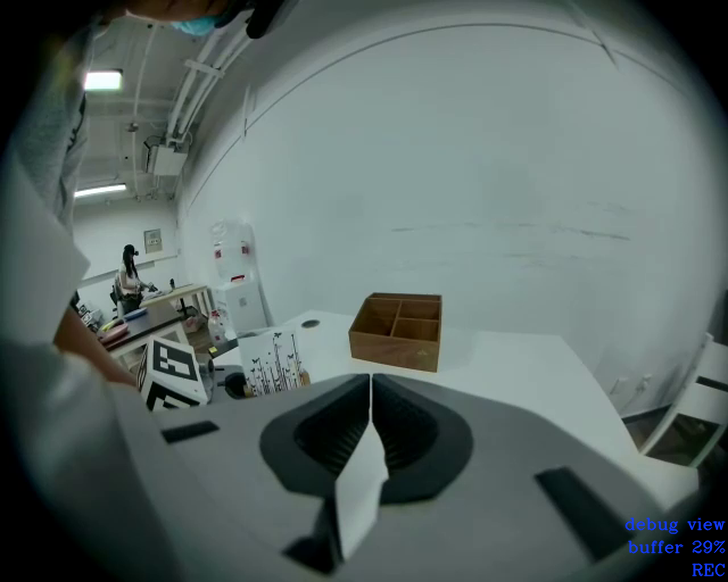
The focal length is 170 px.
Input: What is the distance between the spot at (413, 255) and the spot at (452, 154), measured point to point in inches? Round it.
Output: approx 16 in
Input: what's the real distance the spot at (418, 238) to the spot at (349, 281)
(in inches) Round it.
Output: Best guess: 15 in.
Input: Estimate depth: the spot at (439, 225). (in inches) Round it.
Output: Depth: 23 in.
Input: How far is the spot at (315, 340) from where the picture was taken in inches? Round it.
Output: I'd estimate 19 in.
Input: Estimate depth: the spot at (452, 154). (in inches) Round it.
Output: 19 in or so.
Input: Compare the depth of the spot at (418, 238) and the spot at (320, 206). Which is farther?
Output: The spot at (320, 206) is farther.
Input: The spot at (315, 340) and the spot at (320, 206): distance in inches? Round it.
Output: The distance is about 25 in.
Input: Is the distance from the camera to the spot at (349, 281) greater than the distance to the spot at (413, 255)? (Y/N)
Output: Y.
